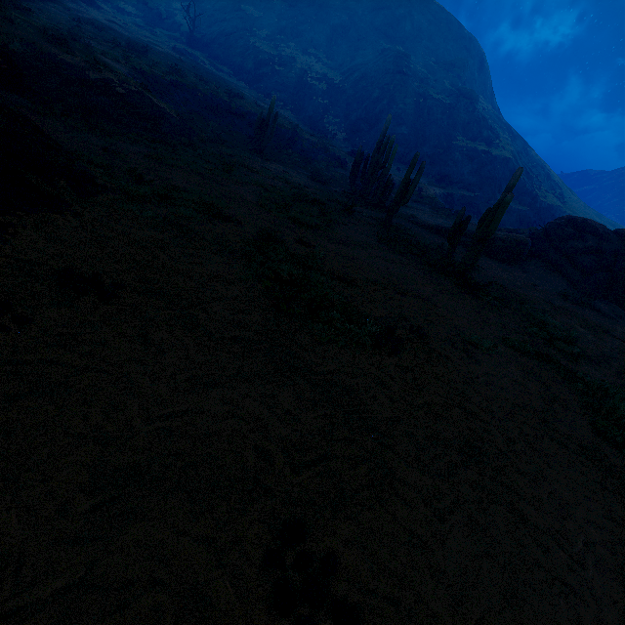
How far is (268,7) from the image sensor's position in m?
63.7

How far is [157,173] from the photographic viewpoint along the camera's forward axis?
10.8 metres

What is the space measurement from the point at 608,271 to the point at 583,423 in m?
17.1

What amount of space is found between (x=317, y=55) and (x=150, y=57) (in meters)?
45.6

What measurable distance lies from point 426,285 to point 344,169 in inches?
1149

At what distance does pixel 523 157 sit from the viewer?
200ft

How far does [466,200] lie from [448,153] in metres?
9.68

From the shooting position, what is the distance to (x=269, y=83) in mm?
50281

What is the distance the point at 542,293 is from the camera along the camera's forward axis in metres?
13.7

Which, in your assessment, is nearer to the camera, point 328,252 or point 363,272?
point 363,272

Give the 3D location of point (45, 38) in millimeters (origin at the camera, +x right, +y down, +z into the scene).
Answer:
(-13448, -13792, 15734)

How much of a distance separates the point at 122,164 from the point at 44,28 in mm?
12628

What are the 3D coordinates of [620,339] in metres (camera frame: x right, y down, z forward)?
(10.66, 0.93, 10.81)

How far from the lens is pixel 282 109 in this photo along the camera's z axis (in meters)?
47.5

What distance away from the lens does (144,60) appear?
26.2 m

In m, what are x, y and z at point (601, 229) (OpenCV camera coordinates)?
(17.86, -5.17, 19.34)

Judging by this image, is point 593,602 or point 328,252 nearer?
point 593,602

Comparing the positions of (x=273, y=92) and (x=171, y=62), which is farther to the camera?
(x=273, y=92)

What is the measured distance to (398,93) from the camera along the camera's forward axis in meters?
52.9

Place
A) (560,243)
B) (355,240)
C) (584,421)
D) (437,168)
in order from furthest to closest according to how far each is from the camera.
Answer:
(437,168)
(560,243)
(355,240)
(584,421)

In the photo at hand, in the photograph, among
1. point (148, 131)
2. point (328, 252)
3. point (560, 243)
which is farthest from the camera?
point (560, 243)

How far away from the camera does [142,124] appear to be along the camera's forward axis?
15.5 metres

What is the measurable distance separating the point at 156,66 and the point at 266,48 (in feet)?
128
